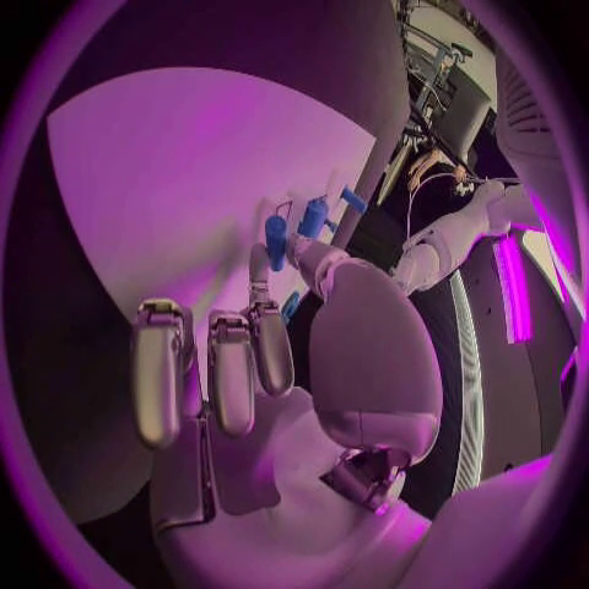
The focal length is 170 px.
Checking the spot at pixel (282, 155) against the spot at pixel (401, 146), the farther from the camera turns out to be the spot at pixel (401, 146).
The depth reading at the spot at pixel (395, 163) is 120 cm.
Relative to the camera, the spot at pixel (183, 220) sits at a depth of 7 cm.
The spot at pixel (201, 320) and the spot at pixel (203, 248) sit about 6 cm from each other.
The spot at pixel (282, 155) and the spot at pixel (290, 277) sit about 19 cm from each other.
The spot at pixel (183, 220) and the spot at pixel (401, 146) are 186 cm apart.
